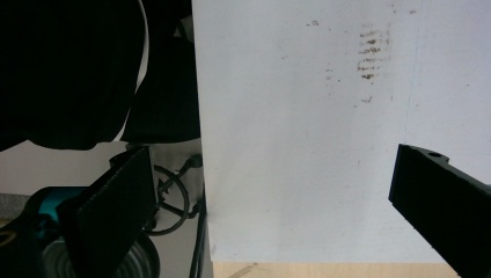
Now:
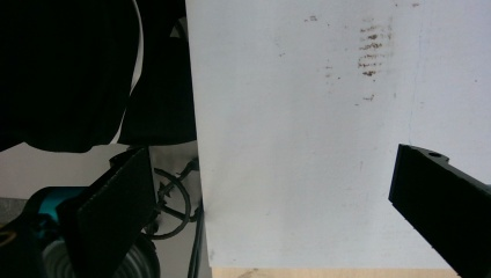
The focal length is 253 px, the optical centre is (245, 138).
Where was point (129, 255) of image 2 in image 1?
[130, 251]
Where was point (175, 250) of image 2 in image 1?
[173, 246]
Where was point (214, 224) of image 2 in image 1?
[216, 219]
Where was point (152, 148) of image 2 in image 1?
[153, 147]
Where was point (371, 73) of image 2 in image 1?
[369, 76]
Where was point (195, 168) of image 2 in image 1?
[194, 165]
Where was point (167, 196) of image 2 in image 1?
[165, 192]
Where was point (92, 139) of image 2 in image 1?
[96, 136]
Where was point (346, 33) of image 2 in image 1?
[347, 37]
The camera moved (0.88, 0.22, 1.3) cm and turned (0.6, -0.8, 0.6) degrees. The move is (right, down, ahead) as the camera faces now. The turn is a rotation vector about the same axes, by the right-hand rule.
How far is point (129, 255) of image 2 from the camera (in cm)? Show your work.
In image 1: (130, 251)
Lens distortion: small
Without the rotation = (130, 251) rotated by (-0.6, 0.8, -0.6) degrees = (135, 255)
Disparity in x = 135 - 129 = 6 px, too small to triangulate
Depth ~ 65.1 cm
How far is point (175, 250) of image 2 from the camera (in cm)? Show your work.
In image 1: (173, 246)
Lens distortion: small
Without the rotation = (173, 246) rotated by (-0.6, 0.8, -0.6) degrees = (178, 249)
Disparity in x = 178 - 175 = 3 px, too small to triangulate
Depth ~ 127.1 cm
